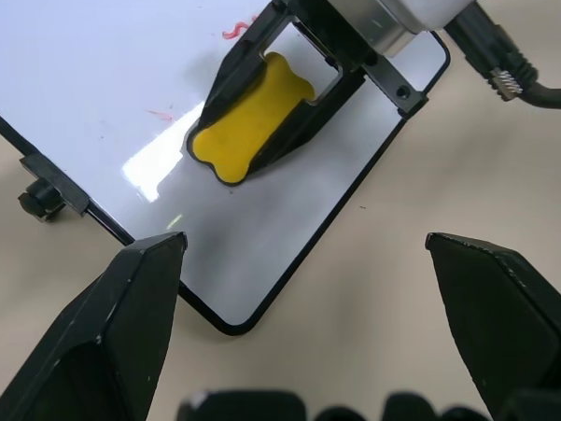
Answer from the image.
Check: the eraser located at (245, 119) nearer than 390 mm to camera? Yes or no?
Yes.

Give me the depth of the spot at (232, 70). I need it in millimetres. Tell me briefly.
Maybe 165 mm.

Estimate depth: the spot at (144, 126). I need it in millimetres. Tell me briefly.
Roughly 176 mm.

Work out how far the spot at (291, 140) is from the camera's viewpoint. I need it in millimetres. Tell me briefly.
About 175 mm.

